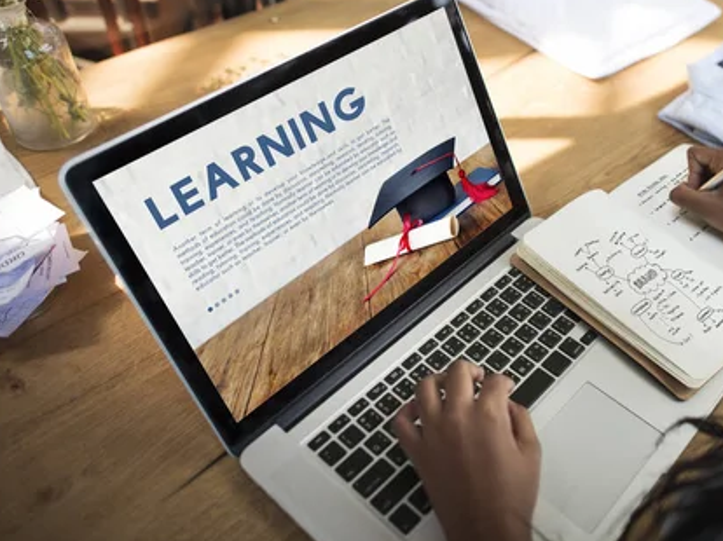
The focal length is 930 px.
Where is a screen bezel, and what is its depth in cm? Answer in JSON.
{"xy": [227, 105], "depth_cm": 58.3}
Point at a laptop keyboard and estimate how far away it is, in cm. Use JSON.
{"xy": [475, 337], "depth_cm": 65.3}
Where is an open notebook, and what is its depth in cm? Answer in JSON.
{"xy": [664, 274], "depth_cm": 68.5}
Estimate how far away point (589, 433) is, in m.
0.610
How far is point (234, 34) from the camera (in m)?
0.956
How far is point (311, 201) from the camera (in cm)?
63.6
